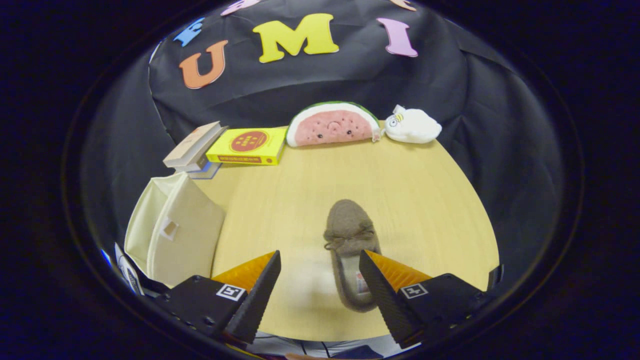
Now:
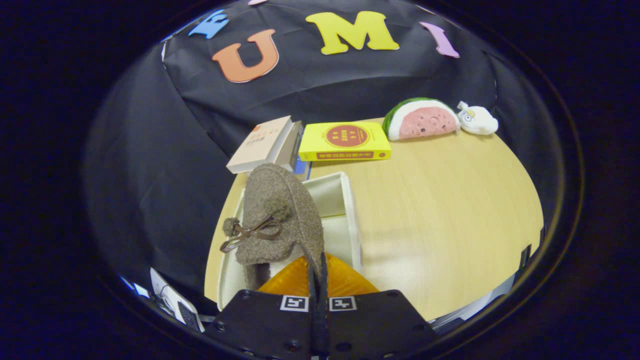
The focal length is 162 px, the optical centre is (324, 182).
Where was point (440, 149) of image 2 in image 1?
[340, 155]
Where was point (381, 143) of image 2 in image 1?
[272, 149]
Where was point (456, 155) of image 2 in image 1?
[358, 163]
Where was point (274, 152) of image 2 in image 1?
[191, 153]
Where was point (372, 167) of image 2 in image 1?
[258, 172]
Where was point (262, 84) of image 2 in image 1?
[210, 90]
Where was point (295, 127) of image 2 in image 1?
[221, 131]
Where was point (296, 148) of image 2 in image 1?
[207, 150]
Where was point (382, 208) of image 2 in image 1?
[241, 209]
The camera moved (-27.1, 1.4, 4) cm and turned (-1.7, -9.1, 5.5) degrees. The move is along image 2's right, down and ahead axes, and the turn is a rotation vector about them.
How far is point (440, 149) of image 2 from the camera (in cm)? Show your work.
Match in image 1: (340, 155)
Lens distortion: too large to triangulate
Depth by eye ≈ 41.9 cm
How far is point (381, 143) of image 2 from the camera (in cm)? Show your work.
Match in image 1: (272, 149)
Lens distortion: too large to triangulate
Depth by eye ≈ 44.1 cm
